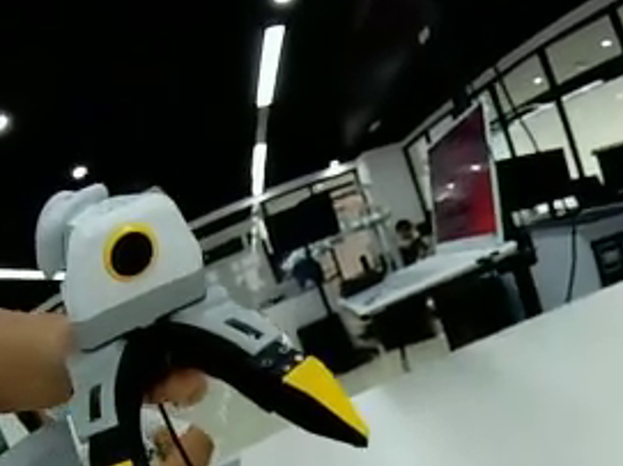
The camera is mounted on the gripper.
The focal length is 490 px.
Question: The point at <548, 281> — depth?
[A] 177.1 cm
[B] 331.3 cm
Answer: A

Question: In this picture, how far from the camera is the point at <329, 173>?
[A] 234.3 cm
[B] 1093.6 cm
[C] 506.2 cm
Answer: C

Question: Let me know whether the point at <249, 368> is farther from the camera than 9 cm.
[A] Yes
[B] No
Answer: A

Question: How far into the scene is the point at <272, 203>, counting from the camera?
[A] 877.7 cm
[B] 291.0 cm
[C] 505.4 cm
Answer: C

